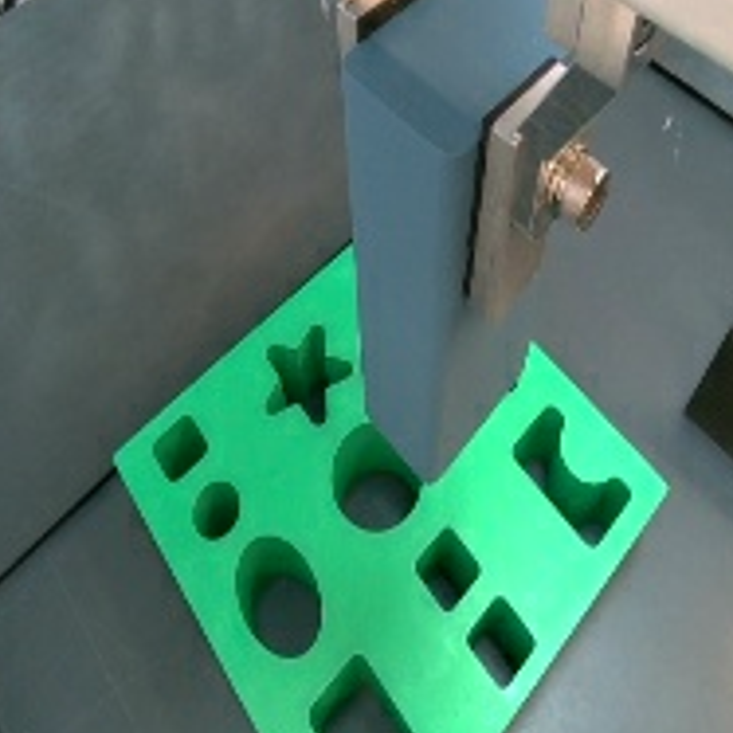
In this picture, how far from the camera is the surface at 715,409, in inches? Number only. -> 15.2
I'd like to know how much farther the surface at 166,241 is than the surface at 76,99 from where the camera is. I need it in inches. Number only. -> 3.0
Checking: how far is the surface at 115,209 from my camera right now, in inches? Number only. -> 14.5
Looking at this photo, is the surface at 527,448 or the surface at 68,123 farther from where the picture was taken? -> surface at 527,448
